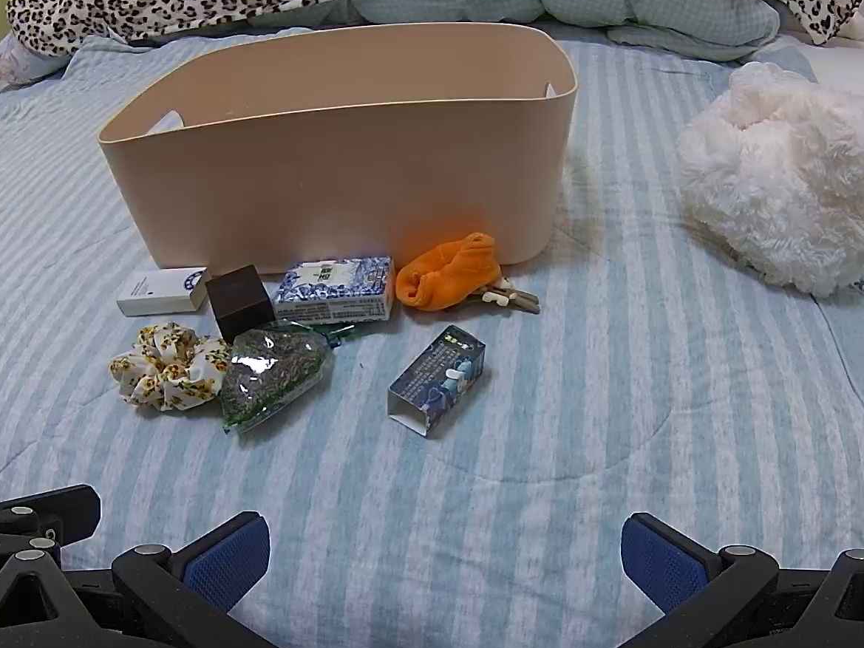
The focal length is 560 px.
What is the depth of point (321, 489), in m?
0.25
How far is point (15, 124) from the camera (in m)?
0.57
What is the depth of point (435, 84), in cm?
40.3
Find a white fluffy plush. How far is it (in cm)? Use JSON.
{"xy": [782, 182], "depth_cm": 29.7}
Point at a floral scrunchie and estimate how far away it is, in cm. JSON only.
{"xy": [168, 366], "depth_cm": 26.8}
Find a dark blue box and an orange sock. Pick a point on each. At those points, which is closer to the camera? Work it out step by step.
Dark blue box: at (437, 380), depth ≈ 25.5 cm
Orange sock: at (448, 274), depth ≈ 29.8 cm
Comparison: 25.5 < 29.8
Closer: dark blue box
